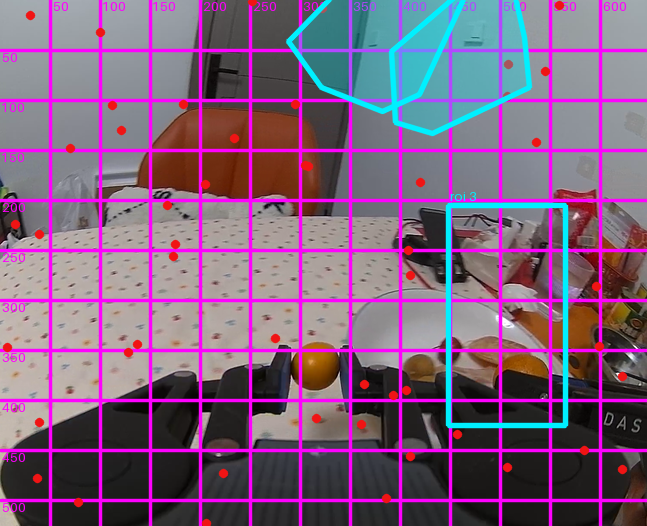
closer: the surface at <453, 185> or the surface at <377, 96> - the surface at <453, 185>
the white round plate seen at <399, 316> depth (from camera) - 30 cm
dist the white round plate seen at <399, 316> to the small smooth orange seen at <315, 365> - 19 cm
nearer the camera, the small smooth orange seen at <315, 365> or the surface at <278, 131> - the small smooth orange seen at <315, 365>
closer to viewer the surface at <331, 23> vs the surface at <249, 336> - the surface at <249, 336>
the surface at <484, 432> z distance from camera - 6 cm
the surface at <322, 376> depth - 13 cm
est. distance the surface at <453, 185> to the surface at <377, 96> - 70 cm
